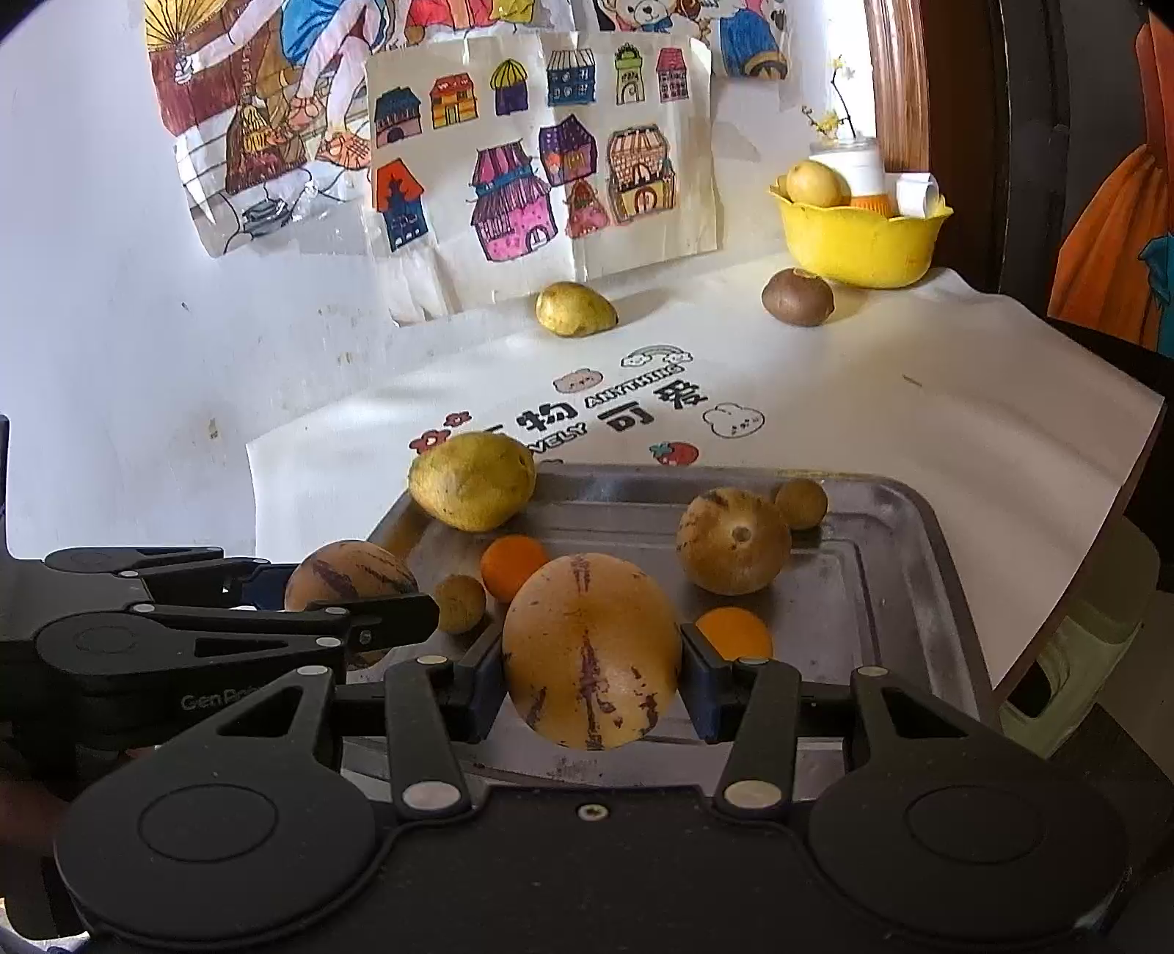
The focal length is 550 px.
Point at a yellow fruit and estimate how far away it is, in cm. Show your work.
Location: (470, 481)
Edges: (425, 510), (529, 450)
Size in the image = sqrt((529 - 425)**2 + (510 - 450)**2) = 120 px
Real size ~ 6.5 cm
Distance = focal length * real size / size in the image = 550 * 6.5 / 120 = 29.8 cm
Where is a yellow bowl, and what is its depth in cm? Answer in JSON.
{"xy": [853, 246], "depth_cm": 45.5}
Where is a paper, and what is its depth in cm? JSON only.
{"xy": [548, 157], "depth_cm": 42.9}
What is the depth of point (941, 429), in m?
0.318
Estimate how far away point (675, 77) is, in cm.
43.1
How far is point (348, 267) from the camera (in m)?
0.415
